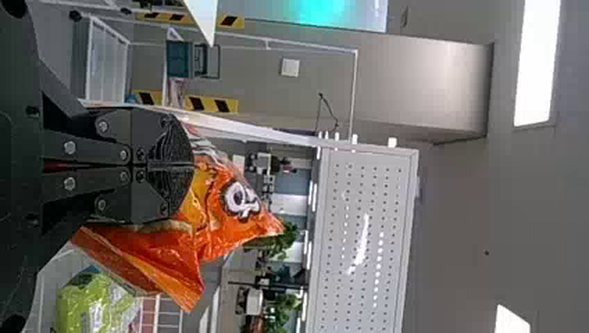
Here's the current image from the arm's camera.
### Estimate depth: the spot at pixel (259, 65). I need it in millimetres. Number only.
2220

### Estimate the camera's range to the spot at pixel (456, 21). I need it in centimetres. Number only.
281.5

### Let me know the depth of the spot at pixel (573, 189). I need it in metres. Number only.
1.545

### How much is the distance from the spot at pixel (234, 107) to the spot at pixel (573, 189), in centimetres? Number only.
209.0

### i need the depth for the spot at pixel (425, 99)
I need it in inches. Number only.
88.4

